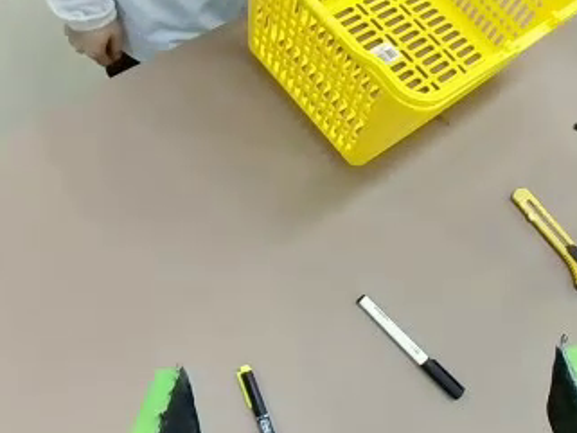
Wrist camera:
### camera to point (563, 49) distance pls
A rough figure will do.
84 cm, roughly.

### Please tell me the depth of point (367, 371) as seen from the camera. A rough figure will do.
I'd say 60 cm.

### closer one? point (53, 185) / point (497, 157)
It's point (53, 185).

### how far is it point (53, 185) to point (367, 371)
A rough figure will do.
35 cm or so.

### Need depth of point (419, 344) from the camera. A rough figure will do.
Estimated at 62 cm.

